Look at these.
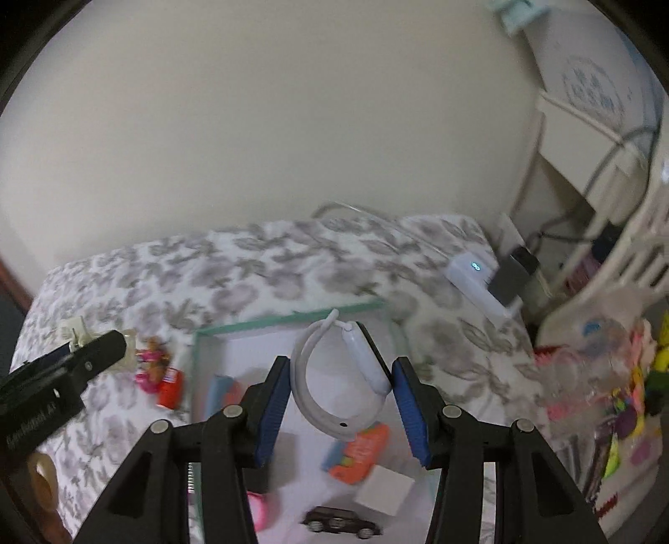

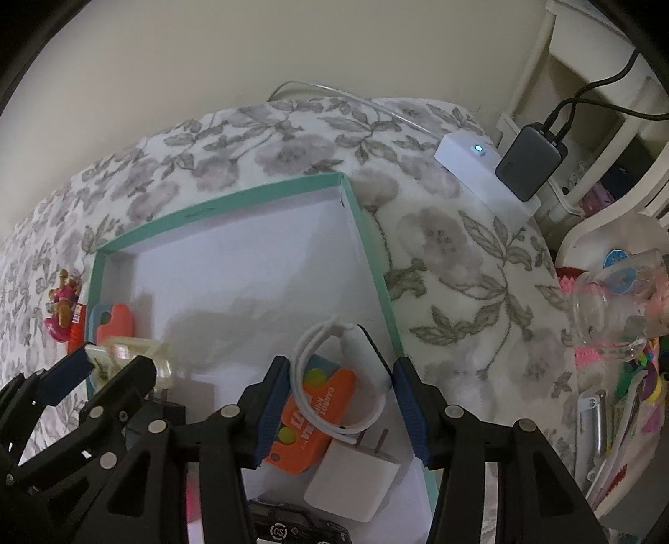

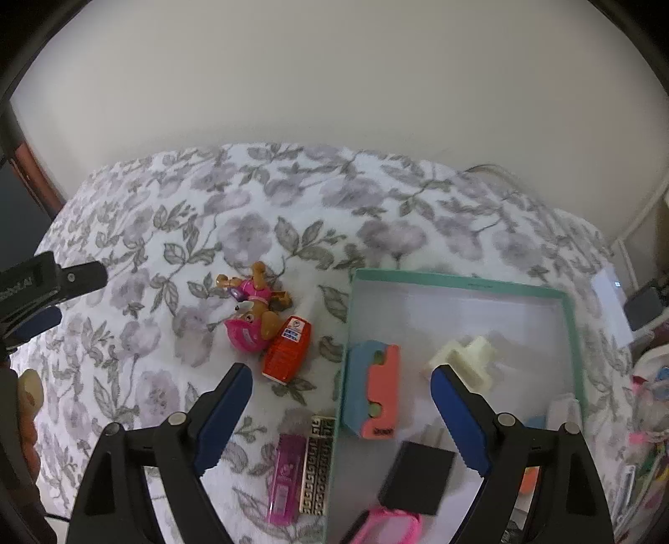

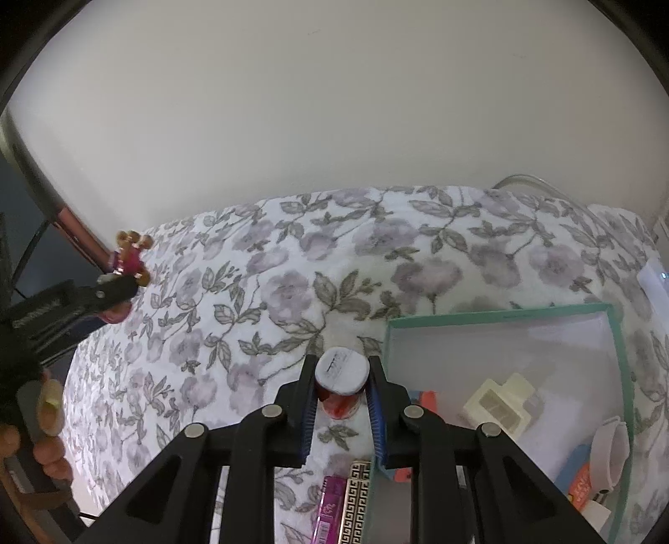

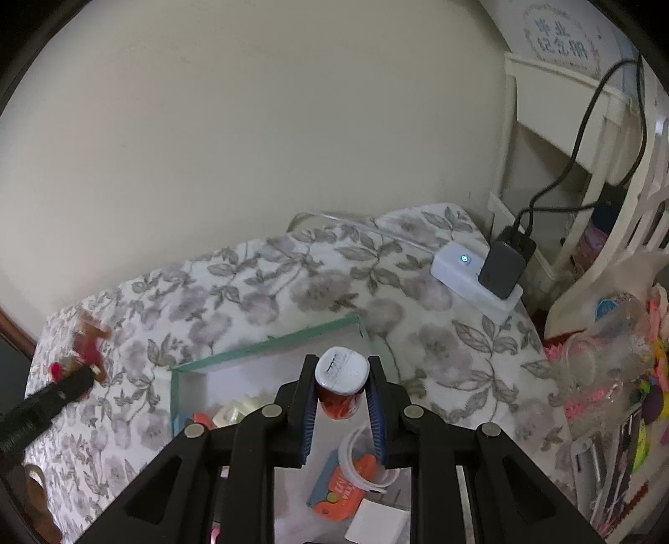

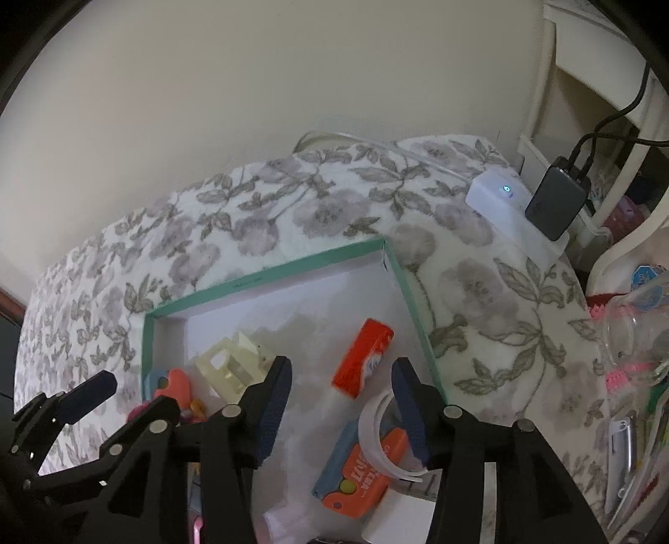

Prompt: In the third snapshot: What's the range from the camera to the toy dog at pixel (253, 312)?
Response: 7 inches

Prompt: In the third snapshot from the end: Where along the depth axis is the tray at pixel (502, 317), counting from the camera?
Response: 7 inches

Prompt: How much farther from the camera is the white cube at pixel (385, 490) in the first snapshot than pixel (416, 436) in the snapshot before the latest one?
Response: 4 inches

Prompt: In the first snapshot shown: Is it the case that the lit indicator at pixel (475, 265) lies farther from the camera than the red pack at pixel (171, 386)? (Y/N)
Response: Y

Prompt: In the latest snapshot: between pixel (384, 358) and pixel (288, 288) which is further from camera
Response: Pixel (288, 288)

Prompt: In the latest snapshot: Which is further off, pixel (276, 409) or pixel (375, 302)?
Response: Pixel (375, 302)

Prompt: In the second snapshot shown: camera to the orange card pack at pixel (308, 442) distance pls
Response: 5 inches

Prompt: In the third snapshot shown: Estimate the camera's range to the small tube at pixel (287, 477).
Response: 6 inches

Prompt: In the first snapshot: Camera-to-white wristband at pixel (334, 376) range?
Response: 11 inches

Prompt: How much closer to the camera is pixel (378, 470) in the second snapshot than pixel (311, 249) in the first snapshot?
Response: 11 inches

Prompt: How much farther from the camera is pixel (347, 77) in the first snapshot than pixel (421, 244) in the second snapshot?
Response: 3 inches

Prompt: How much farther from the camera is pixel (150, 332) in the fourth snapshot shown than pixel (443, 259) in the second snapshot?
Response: 6 inches

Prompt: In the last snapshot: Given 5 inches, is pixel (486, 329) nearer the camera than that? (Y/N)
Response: N

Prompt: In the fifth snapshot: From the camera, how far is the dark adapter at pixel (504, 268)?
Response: 9 inches

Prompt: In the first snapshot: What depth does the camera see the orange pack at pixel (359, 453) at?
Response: 8 inches

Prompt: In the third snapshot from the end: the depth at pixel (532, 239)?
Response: 9 inches

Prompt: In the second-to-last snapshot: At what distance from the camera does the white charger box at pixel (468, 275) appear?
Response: 11 inches

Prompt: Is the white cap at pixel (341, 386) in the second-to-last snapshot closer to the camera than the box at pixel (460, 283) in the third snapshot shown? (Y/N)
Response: Y

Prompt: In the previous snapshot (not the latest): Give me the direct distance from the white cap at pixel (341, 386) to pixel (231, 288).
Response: 12 inches

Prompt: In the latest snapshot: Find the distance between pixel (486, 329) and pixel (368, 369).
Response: 4 inches

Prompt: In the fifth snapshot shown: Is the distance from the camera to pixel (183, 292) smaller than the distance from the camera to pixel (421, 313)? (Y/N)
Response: N

